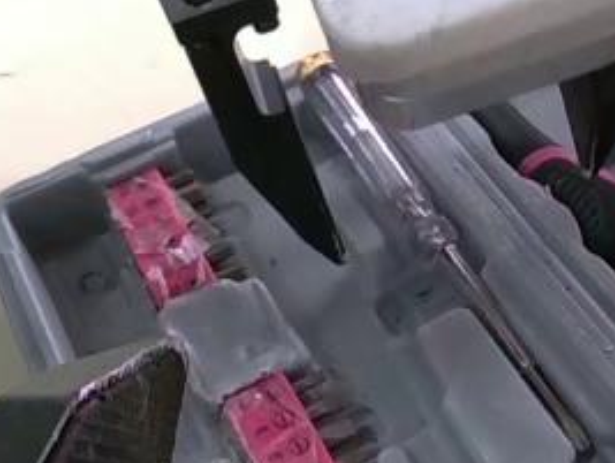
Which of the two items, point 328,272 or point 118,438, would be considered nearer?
point 118,438

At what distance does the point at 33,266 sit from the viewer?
247 mm

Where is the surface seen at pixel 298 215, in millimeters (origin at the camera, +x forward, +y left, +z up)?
(217, 2, 3)

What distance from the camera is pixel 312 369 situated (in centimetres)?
22.0

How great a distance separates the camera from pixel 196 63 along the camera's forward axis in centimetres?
19.8

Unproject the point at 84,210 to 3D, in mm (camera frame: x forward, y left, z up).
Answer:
(264, 62, 5)

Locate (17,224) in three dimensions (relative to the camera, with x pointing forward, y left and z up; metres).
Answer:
(0.257, 0.078, 0.001)

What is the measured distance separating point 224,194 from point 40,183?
50 millimetres

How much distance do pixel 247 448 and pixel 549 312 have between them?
0.253ft

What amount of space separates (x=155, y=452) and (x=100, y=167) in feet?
0.58

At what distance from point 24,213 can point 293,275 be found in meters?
0.08

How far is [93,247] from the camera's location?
0.26 m

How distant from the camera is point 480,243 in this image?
0.23 m

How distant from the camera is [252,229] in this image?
0.843ft

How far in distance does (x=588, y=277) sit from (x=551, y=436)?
0.140 feet

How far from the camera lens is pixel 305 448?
20.1cm

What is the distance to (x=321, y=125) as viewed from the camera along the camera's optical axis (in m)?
0.27

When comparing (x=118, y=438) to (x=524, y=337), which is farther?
(x=524, y=337)

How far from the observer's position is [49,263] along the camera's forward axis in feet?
0.85
